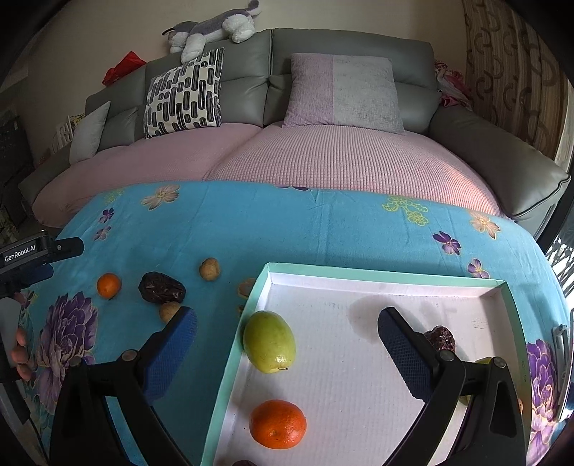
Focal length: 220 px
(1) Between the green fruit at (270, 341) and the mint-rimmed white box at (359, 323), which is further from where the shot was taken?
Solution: The mint-rimmed white box.
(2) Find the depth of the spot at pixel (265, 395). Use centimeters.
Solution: 14 cm from the camera.
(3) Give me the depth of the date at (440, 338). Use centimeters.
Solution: Approximately 13 cm.
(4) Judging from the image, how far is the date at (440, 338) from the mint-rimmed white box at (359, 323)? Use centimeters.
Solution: Roughly 8 cm.
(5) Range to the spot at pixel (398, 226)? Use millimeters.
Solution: The spot at pixel (398, 226) sits about 274 mm away.
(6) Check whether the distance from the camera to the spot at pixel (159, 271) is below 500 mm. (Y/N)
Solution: Y
